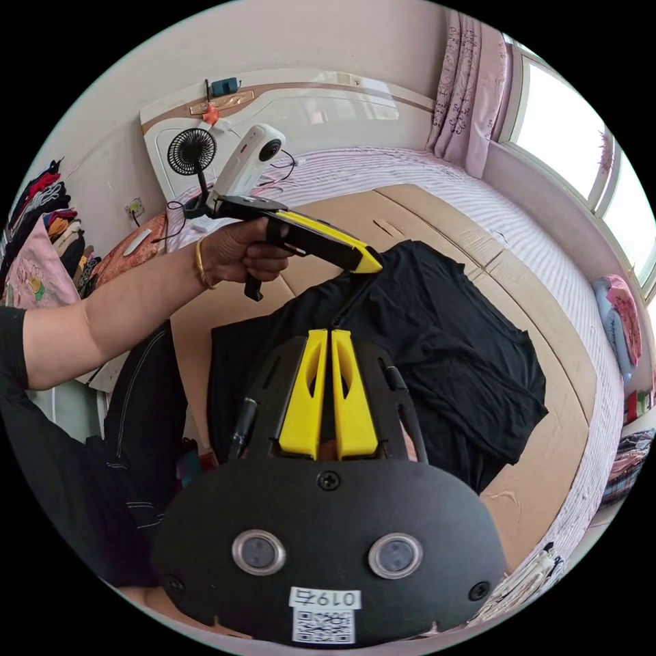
Please estimate how far the point at (393, 209) lies from the point at (477, 416). (in inches) -> 34.0 inches
Looking at this photo, what's the depth of the point at (393, 209)? (in inches) -> 29.5 inches
I want to know how far the point at (354, 316) is from the camera. (in inches) -> 17.4 inches
How far apart are the point at (354, 316) and the point at (458, 357) in real space, point to point? (in inches) -> 10.9 inches
is the point at (449, 320) further away than 30 inches from cam
Return a boolean. -> false
Compute the depth of the point at (477, 416) in camera coordinates. (in inches) -> 13.3 inches
